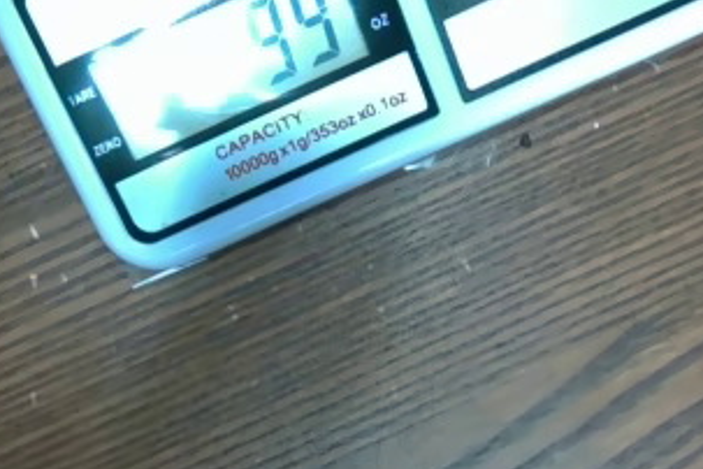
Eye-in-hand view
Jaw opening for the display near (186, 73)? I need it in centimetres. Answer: 2.1 cm
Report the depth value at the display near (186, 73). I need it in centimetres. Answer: 14.9 cm
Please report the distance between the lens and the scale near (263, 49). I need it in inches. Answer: 5.8 in
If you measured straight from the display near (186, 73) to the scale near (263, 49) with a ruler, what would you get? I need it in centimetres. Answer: 1.6 cm
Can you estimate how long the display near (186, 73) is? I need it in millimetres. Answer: 52 mm
